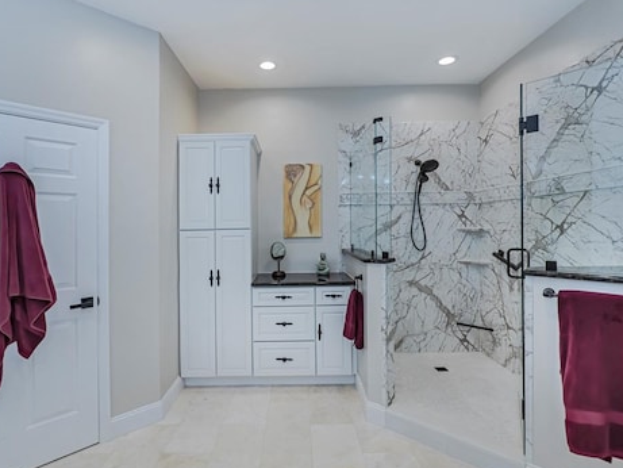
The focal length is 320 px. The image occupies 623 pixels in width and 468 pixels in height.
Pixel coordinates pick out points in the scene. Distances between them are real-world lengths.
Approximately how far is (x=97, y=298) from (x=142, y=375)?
0.67 metres

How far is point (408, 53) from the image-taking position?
2.85 meters

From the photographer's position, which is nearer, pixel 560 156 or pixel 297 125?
pixel 560 156

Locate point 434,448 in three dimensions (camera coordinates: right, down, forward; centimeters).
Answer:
(76, 135, 217)

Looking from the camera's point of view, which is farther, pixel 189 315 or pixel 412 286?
pixel 412 286

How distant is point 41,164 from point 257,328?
2.00 metres

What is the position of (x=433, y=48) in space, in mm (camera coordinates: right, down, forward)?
(1014, -1581, 2785)

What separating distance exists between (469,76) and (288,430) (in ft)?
11.8

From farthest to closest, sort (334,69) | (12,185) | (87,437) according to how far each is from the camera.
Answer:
(334,69)
(87,437)
(12,185)

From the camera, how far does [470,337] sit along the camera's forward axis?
11.5 ft

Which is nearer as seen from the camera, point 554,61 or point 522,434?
point 522,434

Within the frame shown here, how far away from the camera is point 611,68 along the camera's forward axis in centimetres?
188

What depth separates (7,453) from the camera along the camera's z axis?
5.84 ft

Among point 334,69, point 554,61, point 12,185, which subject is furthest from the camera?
point 334,69

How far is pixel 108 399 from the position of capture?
2146 millimetres

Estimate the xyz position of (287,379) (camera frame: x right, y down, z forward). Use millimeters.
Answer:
(-235, 1294, 2946)

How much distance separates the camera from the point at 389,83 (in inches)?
135

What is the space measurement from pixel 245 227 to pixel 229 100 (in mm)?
1508

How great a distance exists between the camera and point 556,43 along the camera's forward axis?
2544mm

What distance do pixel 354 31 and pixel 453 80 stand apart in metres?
1.48

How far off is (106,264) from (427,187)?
3014mm

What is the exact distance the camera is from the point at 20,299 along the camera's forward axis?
5.49 ft

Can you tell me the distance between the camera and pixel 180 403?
2611 millimetres
